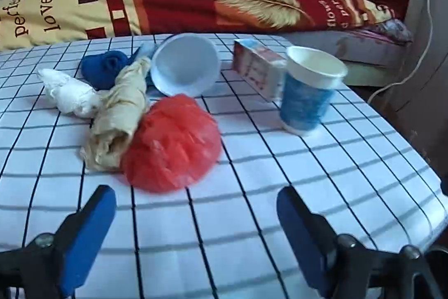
Edge to edge, how wide is the red bag? No need to be exact.
Answer: 9 centimetres
Say the depth of the red bag. No need to be exact.
Answer: 19 centimetres
